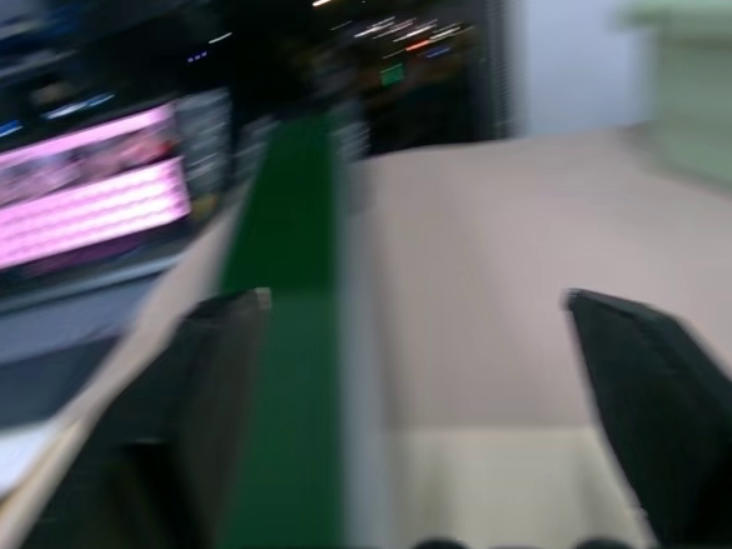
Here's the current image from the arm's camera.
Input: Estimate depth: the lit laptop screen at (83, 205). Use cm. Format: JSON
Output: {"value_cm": 63.0}
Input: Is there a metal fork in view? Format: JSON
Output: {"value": false}
